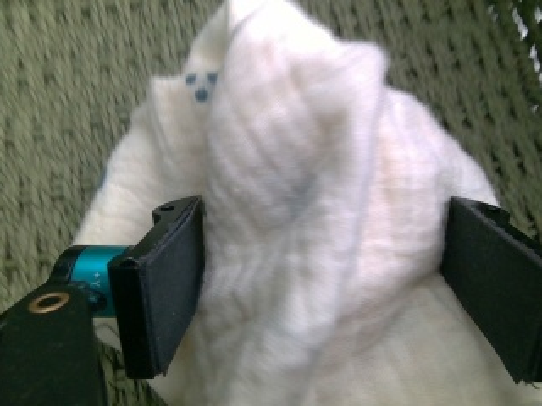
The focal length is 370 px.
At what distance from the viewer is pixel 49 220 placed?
0.432 ft

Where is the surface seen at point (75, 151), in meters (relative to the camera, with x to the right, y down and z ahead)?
(-0.072, -0.019, 0.138)

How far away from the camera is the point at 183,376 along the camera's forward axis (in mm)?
100

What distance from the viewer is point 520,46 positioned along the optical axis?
15.0 centimetres

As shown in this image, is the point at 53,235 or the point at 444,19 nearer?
the point at 53,235

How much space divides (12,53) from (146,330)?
0.139m

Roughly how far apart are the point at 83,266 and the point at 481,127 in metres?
0.144

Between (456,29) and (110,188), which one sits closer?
(110,188)

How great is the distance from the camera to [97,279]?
83mm

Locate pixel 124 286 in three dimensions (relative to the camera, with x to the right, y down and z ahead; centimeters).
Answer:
(-2.8, 1.6, 7.3)

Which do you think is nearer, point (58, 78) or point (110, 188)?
point (110, 188)

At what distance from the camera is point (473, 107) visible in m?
0.143

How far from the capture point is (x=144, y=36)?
15.2 cm

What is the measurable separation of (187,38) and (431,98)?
104mm

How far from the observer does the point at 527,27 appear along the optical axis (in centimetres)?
14.9

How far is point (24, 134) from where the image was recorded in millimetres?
140

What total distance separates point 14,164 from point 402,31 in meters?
0.161

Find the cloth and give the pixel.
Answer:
[302, 159]
